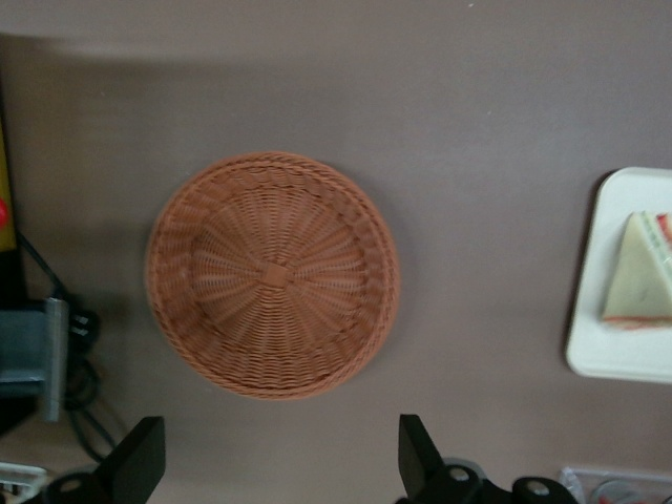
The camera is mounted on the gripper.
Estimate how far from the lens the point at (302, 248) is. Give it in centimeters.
49.7 cm
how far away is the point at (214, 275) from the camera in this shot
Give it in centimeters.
50.8 cm
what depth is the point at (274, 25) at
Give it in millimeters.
470 mm
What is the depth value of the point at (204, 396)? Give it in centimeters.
55.3 cm
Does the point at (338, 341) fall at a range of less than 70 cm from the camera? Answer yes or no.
yes
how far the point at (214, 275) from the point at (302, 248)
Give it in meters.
0.117 m
